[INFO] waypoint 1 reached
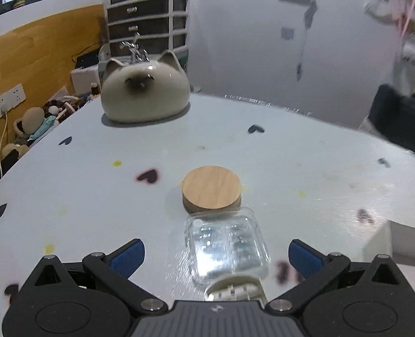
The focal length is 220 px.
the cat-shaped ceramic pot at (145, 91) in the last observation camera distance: 346 mm.
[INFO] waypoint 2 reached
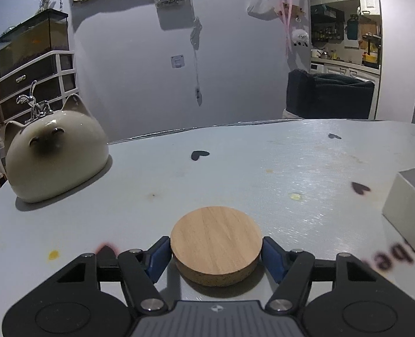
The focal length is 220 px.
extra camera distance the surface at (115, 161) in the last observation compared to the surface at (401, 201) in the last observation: 175 mm.
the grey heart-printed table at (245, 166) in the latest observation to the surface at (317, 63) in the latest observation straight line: 2746 mm.
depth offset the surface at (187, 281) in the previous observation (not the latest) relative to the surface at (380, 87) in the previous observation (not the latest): -267 mm.
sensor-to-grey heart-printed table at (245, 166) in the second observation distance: 279 mm.
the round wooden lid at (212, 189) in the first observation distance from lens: 241 mm.
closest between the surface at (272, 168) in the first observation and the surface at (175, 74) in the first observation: The surface at (272, 168) in the first observation.
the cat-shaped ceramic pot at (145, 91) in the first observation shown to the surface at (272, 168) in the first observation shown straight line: 240 mm.
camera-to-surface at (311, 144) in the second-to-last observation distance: 339 mm.
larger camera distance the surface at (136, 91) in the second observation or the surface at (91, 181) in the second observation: The surface at (136, 91) in the second observation.
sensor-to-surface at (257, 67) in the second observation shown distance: 930 mm.
